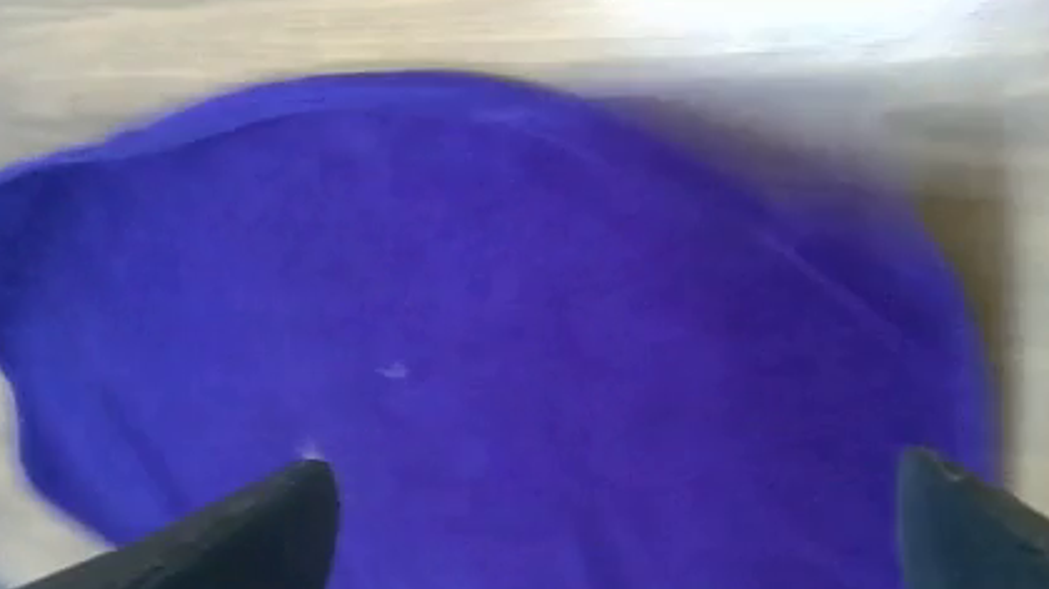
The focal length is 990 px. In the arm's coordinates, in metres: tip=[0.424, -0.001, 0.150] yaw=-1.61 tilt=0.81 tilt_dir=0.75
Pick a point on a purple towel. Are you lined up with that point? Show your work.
Purple towel: pixel (613, 393)
Going straight down, the gripper lands at: (918, 296)
Error right in the picture ~ -0.096 m
Error up in the picture ~ -0.047 m
Picture right, in the arm's axes = (cos(yaw), sin(yaw)) = (cos(-1.61), sin(-1.61)) = (-0.039, -0.999)
Picture up, in the arm's axes = (-sin(yaw), cos(yaw)) = (0.999, -0.039)
Move = error right * picture right + error up * picture up = -0.096 * (-0.039, -0.999) + (-0.047) * (0.999, -0.039) = (-0.043, 0.098) m
Target = tip + move = (0.424, -0.001) + (-0.043, 0.098) = (0.381, 0.097) m
Length of the move = sqrt((-0.043)**2 + 0.098**2) = 0.107 m
Lined up (within 0.02 m)? 0.107 >= 0.02, so no
